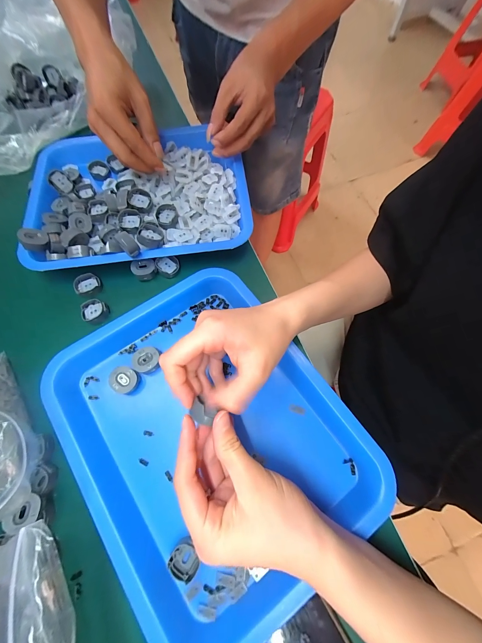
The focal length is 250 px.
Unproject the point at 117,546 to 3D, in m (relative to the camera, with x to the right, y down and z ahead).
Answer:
(-0.100, 0.182, 0.201)

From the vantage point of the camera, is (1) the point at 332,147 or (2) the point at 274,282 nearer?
(2) the point at 274,282

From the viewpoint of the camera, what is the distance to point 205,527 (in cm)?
15.6

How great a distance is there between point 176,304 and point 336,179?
1503mm

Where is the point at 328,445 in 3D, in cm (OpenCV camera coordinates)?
(8.6, 12.2, 24.3)

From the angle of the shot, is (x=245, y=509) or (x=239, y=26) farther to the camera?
(x=239, y=26)

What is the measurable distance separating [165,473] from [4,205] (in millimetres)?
487

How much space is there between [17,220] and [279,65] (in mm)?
457

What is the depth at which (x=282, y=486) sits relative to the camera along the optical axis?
16.7 centimetres

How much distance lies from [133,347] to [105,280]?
0.102 m

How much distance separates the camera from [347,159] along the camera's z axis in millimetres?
1600

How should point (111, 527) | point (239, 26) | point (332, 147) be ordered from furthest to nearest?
point (332, 147) > point (239, 26) > point (111, 527)

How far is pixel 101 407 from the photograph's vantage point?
0.253 meters

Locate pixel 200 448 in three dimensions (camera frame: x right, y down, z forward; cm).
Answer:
(-3.1, 9.9, 19.4)

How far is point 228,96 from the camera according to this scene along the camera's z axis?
30.1cm

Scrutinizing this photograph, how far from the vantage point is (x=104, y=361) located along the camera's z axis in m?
0.268

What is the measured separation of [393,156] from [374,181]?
22.62 inches

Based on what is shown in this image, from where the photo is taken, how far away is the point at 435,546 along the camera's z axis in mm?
808

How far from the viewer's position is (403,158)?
67.86 inches

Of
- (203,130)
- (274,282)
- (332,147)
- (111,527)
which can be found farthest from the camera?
(332,147)

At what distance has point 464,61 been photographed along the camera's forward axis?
161.4 centimetres

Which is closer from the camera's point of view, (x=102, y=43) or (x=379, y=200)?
(x=102, y=43)

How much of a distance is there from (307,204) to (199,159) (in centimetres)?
86.7
